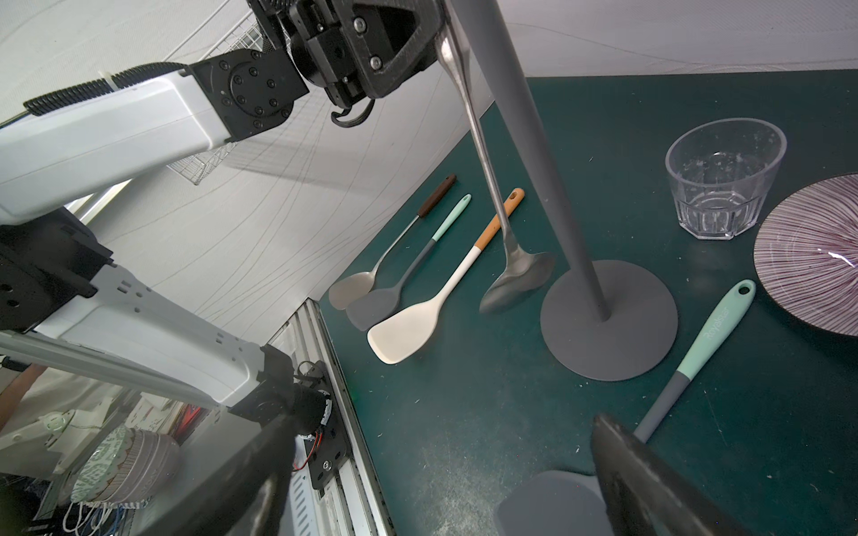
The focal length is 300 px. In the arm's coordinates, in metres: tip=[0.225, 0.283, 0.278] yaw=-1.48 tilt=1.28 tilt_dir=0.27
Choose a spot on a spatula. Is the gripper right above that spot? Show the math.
Spatula: pixel (397, 337)
Spot straight below the gripper: (598, 522)
Offset right in the image ~ -0.218 m
Offset up in the image ~ 0.216 m
Image right, in the arm's axes = (cos(yaw), sin(yaw)) = (cos(-1.48), sin(-1.48)) = (0.091, -0.996)
Image up, in the arm's axes = (-sin(yaw), cos(yaw)) = (0.996, 0.091)
Move = offset right * image right + offset up * image up = -0.218 * (0.091, -0.996) + 0.216 * (0.996, 0.091) = (0.195, 0.237) m
New position = tip + move = (0.225, 0.283) + (0.195, 0.237) = (0.420, 0.520) m
Distance to move = sqrt(0.195**2 + 0.237**2) = 0.307 m
Lined up (within 0.02 m)? 0.307 >= 0.02, so no
